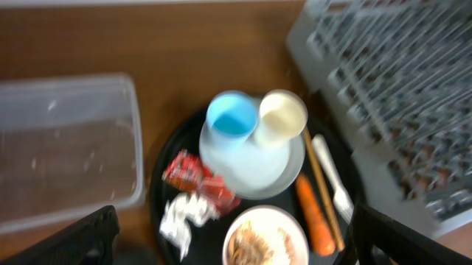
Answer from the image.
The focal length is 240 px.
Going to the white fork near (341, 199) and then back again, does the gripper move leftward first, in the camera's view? No.
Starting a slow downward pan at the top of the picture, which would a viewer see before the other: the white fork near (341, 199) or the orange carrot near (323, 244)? The white fork.
